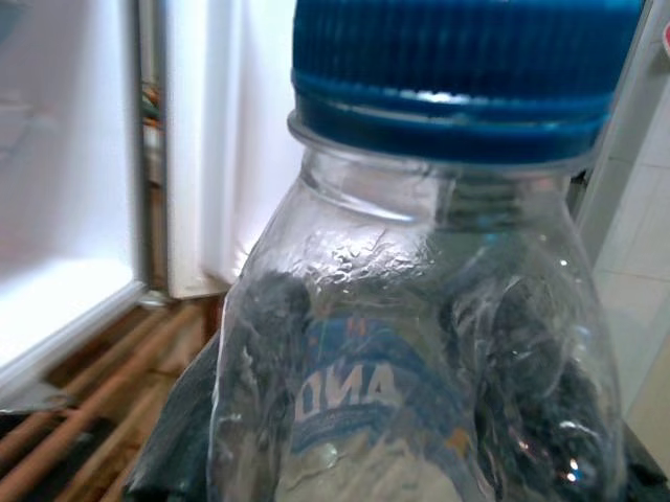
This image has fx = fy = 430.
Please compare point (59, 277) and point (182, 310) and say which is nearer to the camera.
point (59, 277)

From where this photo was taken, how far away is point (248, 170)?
18.4 inches

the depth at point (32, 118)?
18.2 inches

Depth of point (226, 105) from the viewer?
17.2 inches

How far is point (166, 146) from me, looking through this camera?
17.9 inches

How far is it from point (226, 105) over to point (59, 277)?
9.6 inches

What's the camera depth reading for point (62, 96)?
17.9 inches

